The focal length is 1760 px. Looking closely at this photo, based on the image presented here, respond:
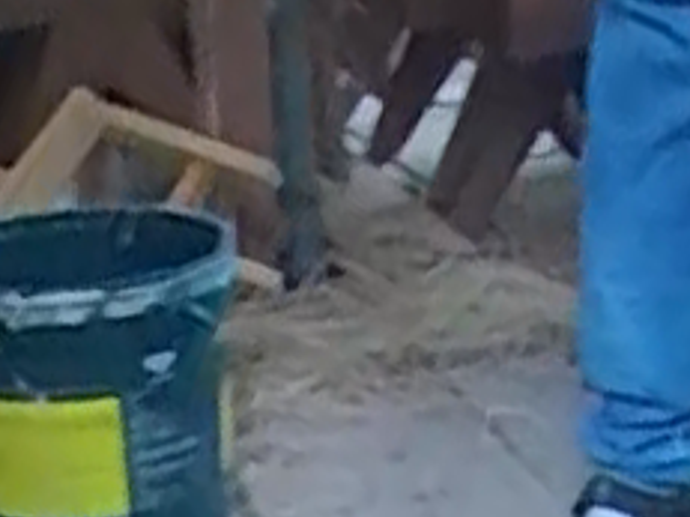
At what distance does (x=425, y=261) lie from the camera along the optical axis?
103.42 inches

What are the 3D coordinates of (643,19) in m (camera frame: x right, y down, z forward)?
(0.257, -0.205, 1.513)

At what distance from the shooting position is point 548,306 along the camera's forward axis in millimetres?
2328

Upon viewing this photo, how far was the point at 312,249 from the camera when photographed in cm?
270.2

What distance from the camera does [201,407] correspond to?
5.816ft

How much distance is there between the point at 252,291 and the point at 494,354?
0.555 m

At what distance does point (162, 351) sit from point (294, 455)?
41.6 cm

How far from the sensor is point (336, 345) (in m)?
2.308

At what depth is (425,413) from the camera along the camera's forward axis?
6.927 feet

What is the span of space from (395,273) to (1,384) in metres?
1.085

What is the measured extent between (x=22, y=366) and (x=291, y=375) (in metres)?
0.668

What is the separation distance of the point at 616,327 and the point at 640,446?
0.137m

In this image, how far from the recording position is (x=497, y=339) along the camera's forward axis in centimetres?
234.7

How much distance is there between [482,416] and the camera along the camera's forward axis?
2133 mm

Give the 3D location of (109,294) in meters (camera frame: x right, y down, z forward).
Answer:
(-0.215, 0.033, 1.623)

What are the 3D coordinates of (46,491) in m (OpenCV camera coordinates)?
(-0.278, 0.218, 1.650)

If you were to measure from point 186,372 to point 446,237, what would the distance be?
3.616 ft

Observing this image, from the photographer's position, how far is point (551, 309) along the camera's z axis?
2326 mm
